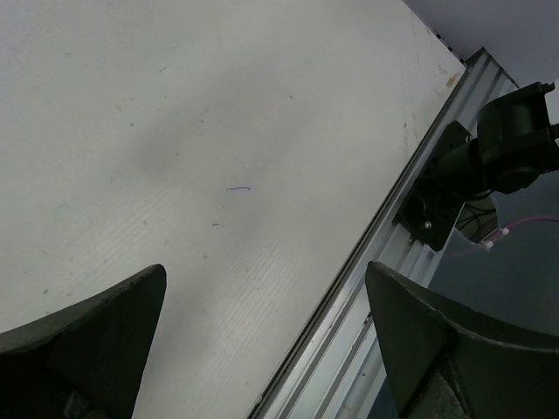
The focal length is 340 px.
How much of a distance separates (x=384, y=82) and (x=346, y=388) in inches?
15.07

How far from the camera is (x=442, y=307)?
94 mm

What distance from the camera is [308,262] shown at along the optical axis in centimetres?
34.5

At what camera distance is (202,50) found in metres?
0.367

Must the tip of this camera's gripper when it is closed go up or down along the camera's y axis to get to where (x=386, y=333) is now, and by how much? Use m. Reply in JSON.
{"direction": "down", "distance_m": 0.019}

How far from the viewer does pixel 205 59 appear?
366 millimetres

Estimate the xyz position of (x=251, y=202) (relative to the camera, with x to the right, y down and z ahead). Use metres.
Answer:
(-0.034, -0.010, 0.339)

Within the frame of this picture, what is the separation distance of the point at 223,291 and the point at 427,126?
1.189 ft

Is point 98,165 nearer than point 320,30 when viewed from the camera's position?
Yes

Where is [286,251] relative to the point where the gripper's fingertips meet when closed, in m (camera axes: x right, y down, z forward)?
(0.009, 0.015, 0.190)

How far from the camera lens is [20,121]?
0.916ft

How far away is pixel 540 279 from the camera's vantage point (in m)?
0.476

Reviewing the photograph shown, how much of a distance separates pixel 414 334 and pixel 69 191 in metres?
0.286

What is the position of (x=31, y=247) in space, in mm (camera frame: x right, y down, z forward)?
(-194, 27, 258)

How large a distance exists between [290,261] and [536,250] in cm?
39.5

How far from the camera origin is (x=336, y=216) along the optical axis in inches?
14.68

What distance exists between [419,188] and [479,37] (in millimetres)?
350

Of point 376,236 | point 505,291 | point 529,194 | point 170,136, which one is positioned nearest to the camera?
point 170,136

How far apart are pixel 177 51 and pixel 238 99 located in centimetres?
7.9

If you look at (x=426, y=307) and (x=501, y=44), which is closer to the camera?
(x=426, y=307)

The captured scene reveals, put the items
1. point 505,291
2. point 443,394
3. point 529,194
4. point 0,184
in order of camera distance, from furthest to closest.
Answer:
point 529,194
point 505,291
point 0,184
point 443,394

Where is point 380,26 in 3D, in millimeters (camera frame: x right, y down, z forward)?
(141, -274, 498)

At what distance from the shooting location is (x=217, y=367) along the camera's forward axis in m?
0.285

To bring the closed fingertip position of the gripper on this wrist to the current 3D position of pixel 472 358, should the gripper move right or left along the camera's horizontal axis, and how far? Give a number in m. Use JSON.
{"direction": "right", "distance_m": 0.046}

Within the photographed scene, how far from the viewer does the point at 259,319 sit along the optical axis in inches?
12.20

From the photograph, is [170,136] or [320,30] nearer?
[170,136]

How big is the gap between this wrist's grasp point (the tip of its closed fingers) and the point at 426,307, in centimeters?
7.2
